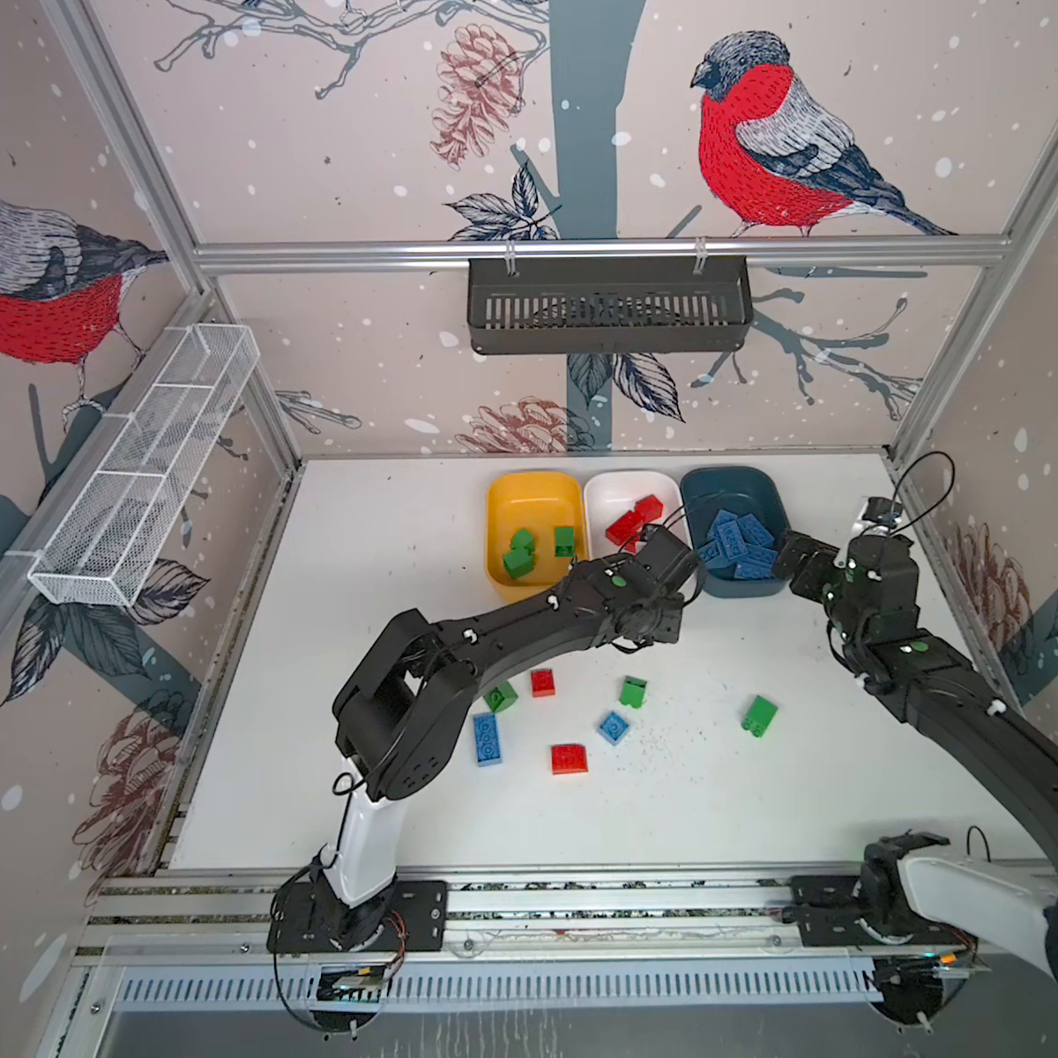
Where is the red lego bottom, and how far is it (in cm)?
(568, 757), 84.9 cm
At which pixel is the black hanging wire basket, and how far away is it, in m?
(694, 312), 1.078 m
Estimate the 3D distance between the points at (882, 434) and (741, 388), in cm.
31.2
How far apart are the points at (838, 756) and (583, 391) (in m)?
0.72
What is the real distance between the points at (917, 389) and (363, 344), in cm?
98.8
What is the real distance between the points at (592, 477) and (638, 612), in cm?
48.3
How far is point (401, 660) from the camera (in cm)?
50.7
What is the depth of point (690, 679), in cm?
94.8
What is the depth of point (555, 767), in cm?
84.1
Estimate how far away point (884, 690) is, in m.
0.61
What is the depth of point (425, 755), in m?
0.49
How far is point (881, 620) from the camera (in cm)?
63.5
